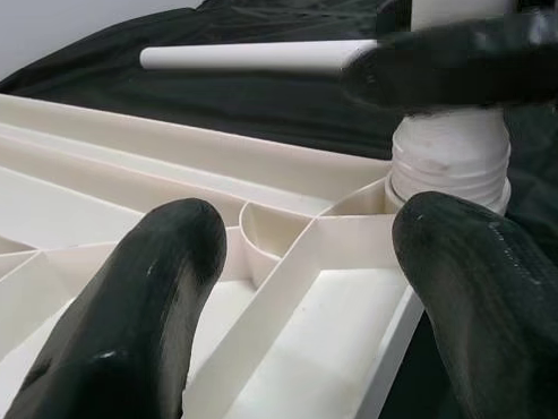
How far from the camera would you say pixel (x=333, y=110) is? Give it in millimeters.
355 mm.
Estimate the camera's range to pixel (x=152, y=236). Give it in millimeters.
77 mm.
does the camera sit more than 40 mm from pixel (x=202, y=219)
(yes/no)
Yes.
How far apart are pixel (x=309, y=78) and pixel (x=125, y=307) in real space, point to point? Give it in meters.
0.374 m.
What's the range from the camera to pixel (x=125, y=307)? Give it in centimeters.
6.1 cm.
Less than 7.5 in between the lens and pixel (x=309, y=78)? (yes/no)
No.
